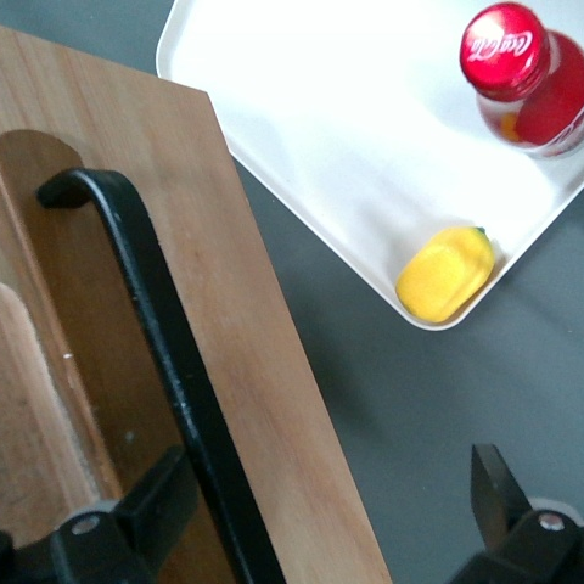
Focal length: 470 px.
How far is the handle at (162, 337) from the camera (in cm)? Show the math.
Physical span ≈ 12.7 cm
Opposite edges: (73, 168), (273, 547)
Span in the image = sqrt((273 - 73)^2 + (547 - 168)^2) = 429 px
Depth = focal length * physical span / span in the image = 470 * 12.7 / 429 = 13.9 cm
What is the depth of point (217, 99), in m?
0.431
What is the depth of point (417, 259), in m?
0.338
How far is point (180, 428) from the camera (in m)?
0.132
